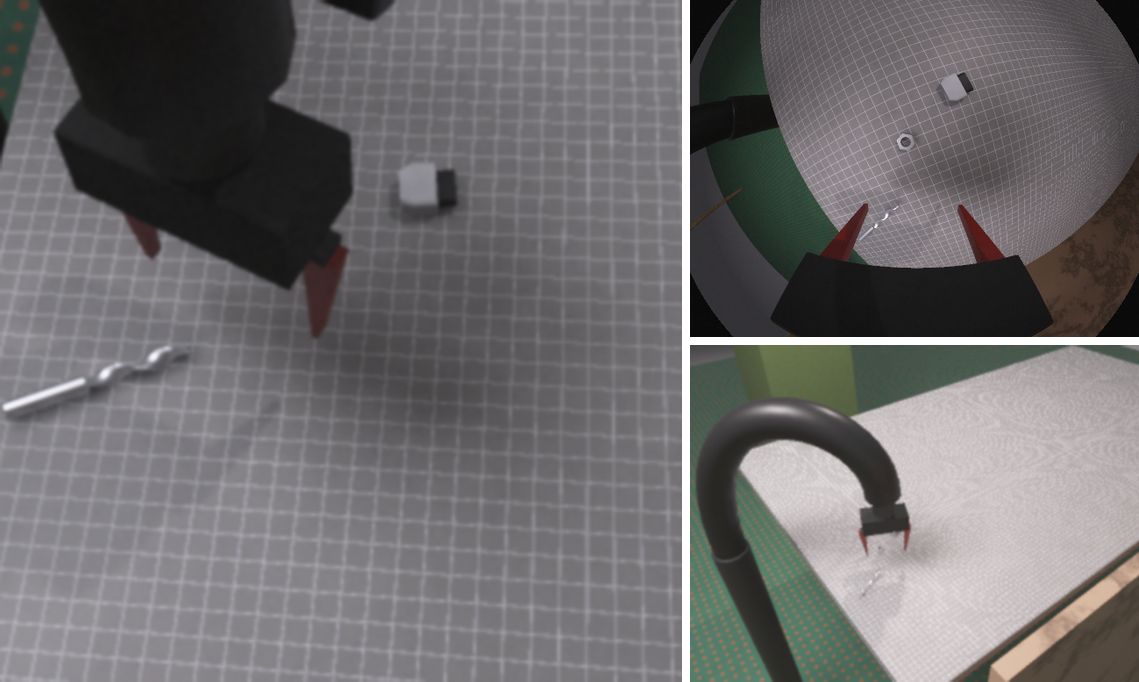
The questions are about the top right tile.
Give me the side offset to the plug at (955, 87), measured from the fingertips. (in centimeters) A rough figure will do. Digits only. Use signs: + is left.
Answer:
-4
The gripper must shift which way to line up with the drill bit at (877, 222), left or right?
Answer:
left
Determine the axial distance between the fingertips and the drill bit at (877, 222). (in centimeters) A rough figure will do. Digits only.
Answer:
4
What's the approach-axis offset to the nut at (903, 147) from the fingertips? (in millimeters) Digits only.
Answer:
34
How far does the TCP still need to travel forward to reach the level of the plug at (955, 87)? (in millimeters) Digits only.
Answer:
29
